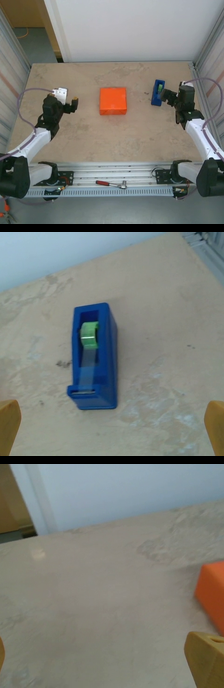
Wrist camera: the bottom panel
Measured from the fingertips, the paper near [223, 592] is 0.214 meters away.
